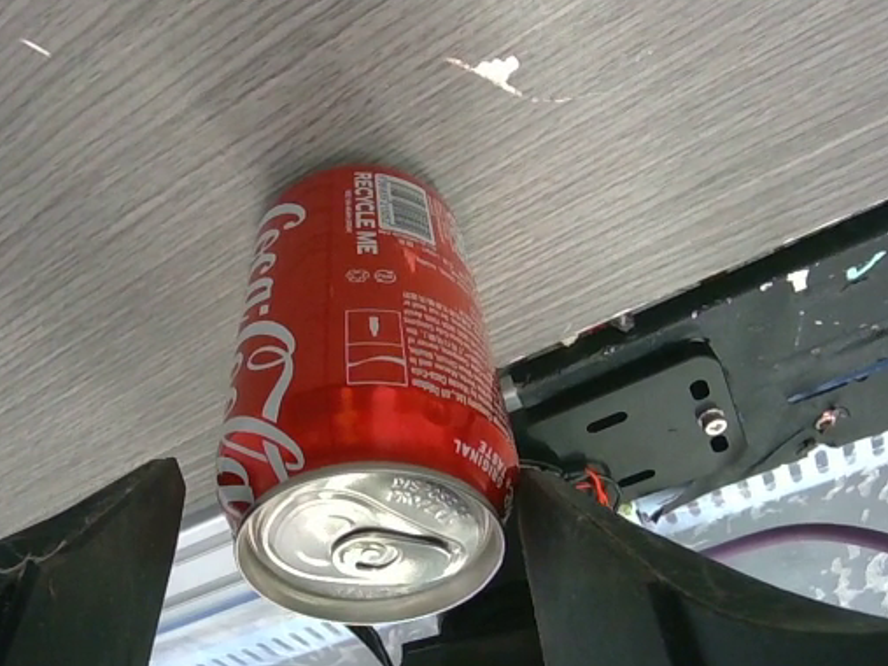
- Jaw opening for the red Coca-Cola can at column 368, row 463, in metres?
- 0.058 metres
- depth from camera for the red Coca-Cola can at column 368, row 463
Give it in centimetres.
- 11.9 centimetres
